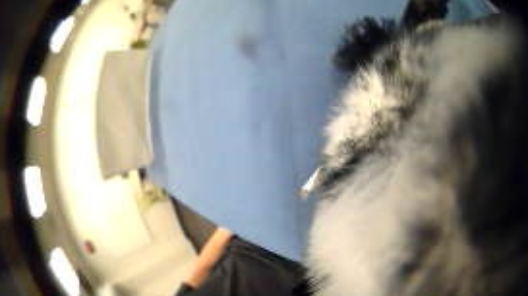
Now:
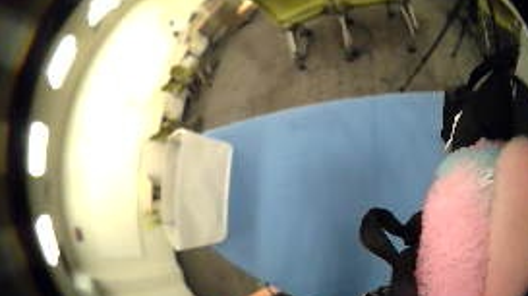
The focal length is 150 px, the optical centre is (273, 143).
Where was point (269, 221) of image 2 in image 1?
[164, 97]
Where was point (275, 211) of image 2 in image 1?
[166, 78]
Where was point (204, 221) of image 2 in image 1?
[125, 141]
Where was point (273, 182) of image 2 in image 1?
[166, 45]
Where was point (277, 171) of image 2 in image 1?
[169, 30]
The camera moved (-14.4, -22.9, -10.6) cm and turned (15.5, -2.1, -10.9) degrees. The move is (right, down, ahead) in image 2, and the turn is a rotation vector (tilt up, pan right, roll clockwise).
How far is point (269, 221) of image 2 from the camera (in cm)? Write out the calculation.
Match in image 1: (164, 97)
Lens distortion: too large to triangulate
Depth ~ 32.5 cm
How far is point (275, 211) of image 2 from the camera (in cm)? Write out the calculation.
Match in image 1: (166, 78)
Lens distortion: too large to triangulate
Depth ~ 32.2 cm
